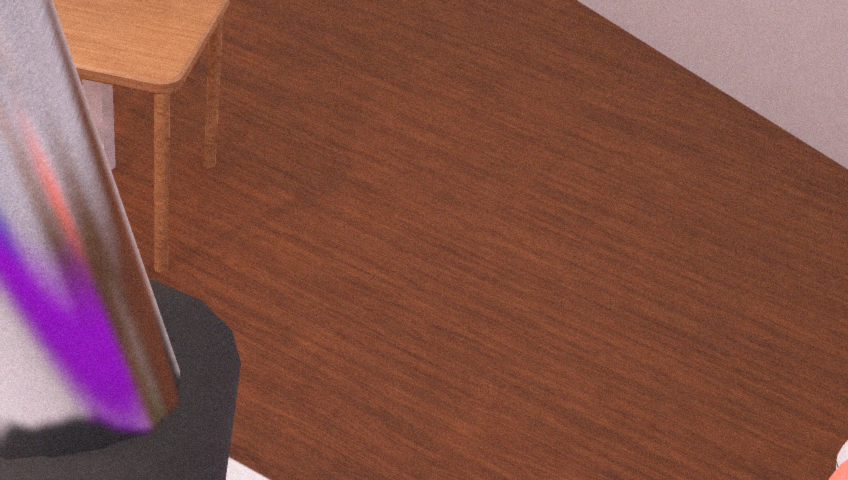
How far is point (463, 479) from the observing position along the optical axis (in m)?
1.619

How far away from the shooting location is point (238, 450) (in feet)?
5.169

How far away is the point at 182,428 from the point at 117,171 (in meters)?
1.900

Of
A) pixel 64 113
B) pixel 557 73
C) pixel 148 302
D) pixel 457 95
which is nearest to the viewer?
pixel 64 113

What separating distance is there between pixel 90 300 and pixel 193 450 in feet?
0.254

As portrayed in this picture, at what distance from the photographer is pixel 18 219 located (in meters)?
0.227

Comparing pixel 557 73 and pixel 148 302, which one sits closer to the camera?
pixel 148 302

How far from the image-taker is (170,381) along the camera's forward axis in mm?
304

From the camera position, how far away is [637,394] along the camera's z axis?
186.0 cm

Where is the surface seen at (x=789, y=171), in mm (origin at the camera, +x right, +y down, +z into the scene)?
(1080, -202, 2668)

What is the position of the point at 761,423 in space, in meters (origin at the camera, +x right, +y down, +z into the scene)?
(0.696, 0.379, 1.864)

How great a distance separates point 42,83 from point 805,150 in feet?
9.416

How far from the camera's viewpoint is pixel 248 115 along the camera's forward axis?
235.9 cm

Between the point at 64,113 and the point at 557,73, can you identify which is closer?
the point at 64,113

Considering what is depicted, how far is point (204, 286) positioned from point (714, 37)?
75.84 inches

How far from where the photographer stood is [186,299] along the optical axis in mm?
346

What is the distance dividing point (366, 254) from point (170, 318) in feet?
5.566

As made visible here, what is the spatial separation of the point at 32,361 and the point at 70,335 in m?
0.012

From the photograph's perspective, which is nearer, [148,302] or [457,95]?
[148,302]

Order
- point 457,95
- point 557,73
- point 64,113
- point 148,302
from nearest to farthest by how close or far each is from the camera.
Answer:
point 64,113 → point 148,302 → point 457,95 → point 557,73

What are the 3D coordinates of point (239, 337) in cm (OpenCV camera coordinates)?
(-36.2, 19.1, 177.3)

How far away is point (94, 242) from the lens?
0.250 m

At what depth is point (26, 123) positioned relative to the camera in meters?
0.217
